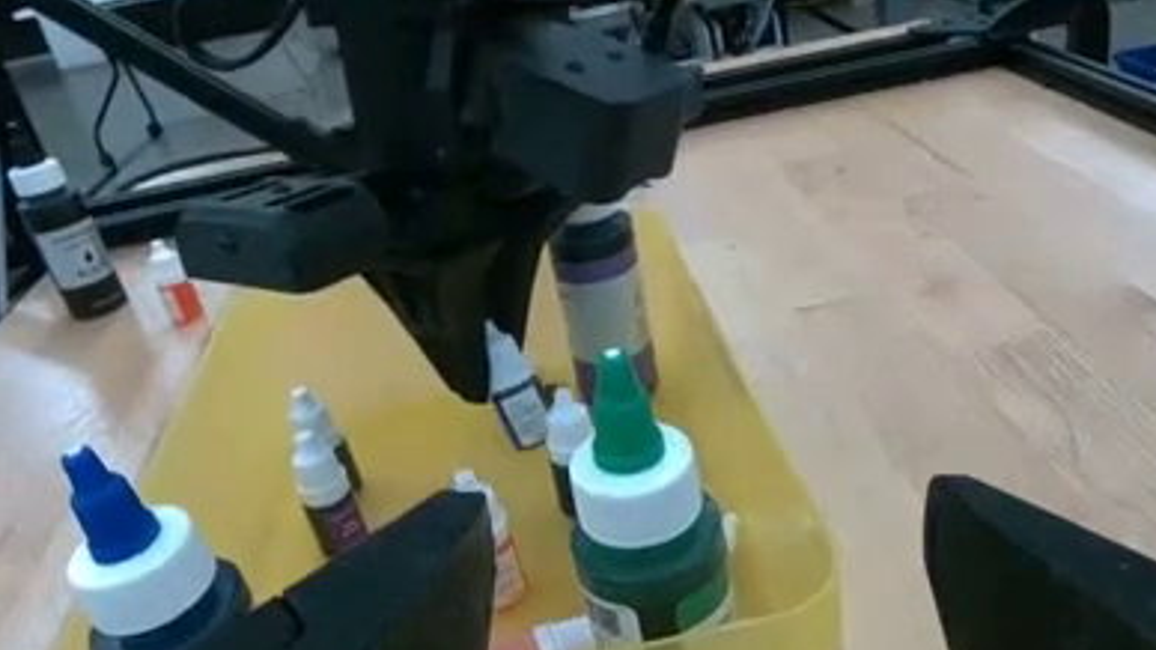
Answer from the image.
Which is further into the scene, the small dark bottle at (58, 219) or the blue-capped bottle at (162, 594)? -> The small dark bottle
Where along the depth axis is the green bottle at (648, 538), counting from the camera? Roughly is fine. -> 19 cm
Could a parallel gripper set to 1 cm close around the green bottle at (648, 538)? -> No
